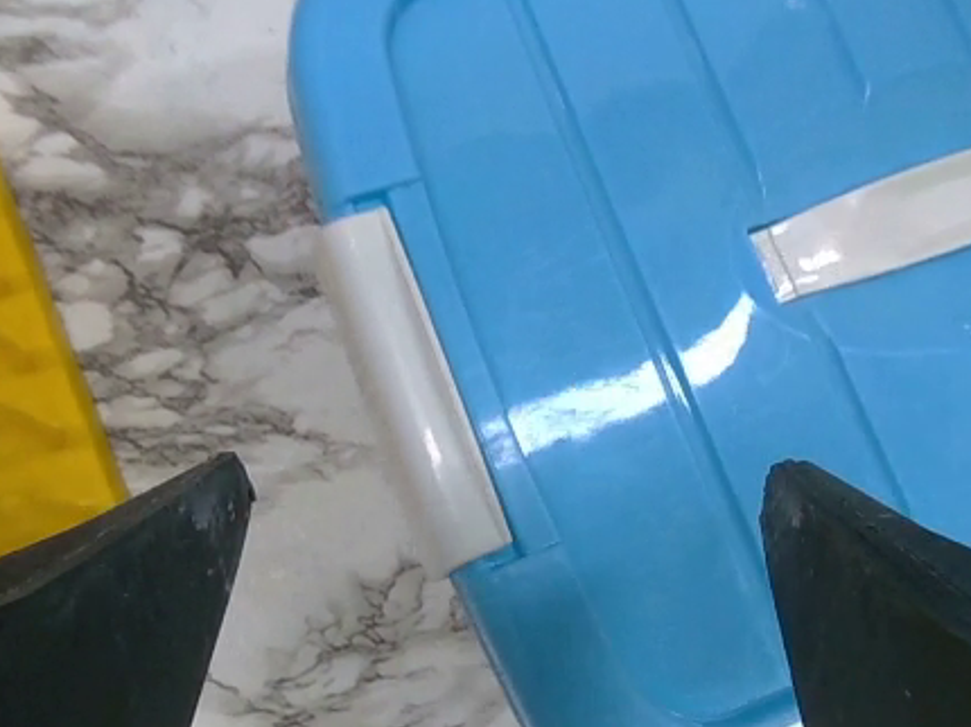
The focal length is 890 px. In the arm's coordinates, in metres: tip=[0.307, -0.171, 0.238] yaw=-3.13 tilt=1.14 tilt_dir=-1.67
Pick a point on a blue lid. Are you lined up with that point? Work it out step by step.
Blue lid: pixel (588, 73)
Going straight down, the gripper lands at: (473, 509)
Gap right in the image ≈ 0.028 m
Gap up in the image ≈ 0.110 m
Image right, in the arm's axes = (cos(yaw), sin(yaw)) = (cos(-3.13), sin(-3.13)) = (-1.000, -0.012)
Image up, in the arm's axes = (-sin(yaw), cos(yaw)) = (0.012, -1.000)
Move = gap right × image right + gap up × image up = 0.028 × (-1.000, -0.012) + 0.110 × (0.012, -1.000) = (-0.027, -0.110) m
Target = tip + move = (0.307, -0.171) + (-0.027, -0.110) = (0.280, -0.281) m
Distance to move = √((-0.027)² + (-0.110)²) = 0.113 m
Lined up (within 0.02 m)? 0.113 ≥ 0.02, so no
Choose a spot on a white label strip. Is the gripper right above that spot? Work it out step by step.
White label strip: pixel (958, 202)
Going straight down, the gripper lands at: (473, 509)
Gap right in the image ≈ 0.133 m
Gap up in the image ≈ 0.085 m
Image right, in the arm's axes = (cos(yaw), sin(yaw)) = (cos(-3.13), sin(-3.13)) = (-1.000, -0.012)
Image up, in the arm's axes = (-sin(yaw), cos(yaw)) = (0.012, -1.000)
Move = gap right × image right + gap up × image up = 0.133 × (-1.000, -0.012) + 0.085 × (0.012, -1.000) = (-0.132, -0.087) m
Target = tip + move = (0.307, -0.171) + (-0.132, -0.087) = (0.175, -0.258) m
Distance to move = √((-0.132)² + (-0.087)²) = 0.158 m
Lined up (within 0.02 m)? 0.158 ≥ 0.02, so no
